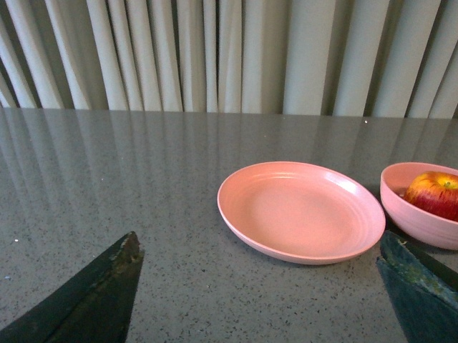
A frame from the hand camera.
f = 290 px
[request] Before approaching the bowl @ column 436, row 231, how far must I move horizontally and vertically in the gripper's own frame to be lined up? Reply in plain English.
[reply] To line the gripper up with the bowl @ column 436, row 231 in its own frame, it should move 19.7 centimeters right and 11.9 centimeters down.
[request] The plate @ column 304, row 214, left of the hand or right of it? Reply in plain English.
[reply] Easy: right.
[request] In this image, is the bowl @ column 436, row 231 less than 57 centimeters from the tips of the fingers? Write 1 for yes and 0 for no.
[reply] 1
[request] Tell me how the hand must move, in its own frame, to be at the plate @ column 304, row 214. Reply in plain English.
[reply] Move 8.7 centimeters right, 15.2 centimeters down and 20.9 centimeters forward.
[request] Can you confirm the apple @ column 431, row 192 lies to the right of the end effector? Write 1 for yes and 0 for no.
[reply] 1
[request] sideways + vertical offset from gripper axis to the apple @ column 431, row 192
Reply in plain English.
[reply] The sideways and vertical offset from the gripper's axis to the apple @ column 431, row 192 is 21.3 centimeters right and 10.1 centimeters down.
